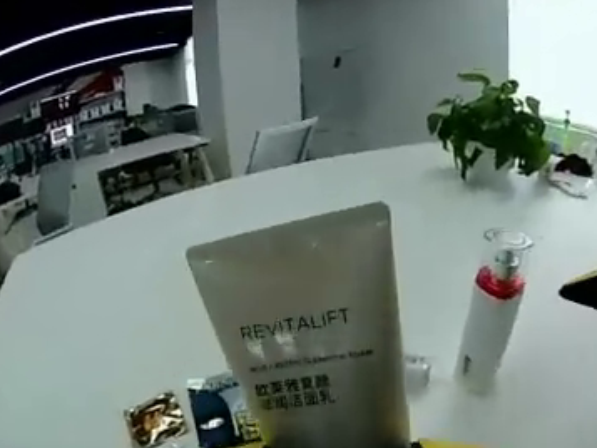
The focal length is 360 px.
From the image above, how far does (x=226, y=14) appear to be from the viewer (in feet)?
8.23

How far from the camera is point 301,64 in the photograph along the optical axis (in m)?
3.84

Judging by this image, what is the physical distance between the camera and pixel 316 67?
365.1cm

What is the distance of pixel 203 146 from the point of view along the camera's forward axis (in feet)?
8.00

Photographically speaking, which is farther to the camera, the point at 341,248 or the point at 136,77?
the point at 136,77

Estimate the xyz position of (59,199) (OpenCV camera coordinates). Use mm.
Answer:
(-1372, -198, 1691)

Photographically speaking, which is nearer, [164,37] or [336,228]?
[336,228]

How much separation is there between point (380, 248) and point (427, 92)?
9.818 feet

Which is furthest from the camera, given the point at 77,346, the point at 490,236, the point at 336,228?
the point at 77,346

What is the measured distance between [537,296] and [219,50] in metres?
2.84

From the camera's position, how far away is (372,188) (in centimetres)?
95.2

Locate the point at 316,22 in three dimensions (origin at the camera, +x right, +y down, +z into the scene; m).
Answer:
(0.144, -2.265, 3.482)

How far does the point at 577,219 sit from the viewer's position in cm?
70.7

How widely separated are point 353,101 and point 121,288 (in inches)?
126.58

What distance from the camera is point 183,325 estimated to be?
1.507ft

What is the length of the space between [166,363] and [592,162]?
1748 millimetres

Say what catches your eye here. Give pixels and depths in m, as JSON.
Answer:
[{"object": "tube", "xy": [313, 385], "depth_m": 0.088}]

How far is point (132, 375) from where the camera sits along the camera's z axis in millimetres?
372
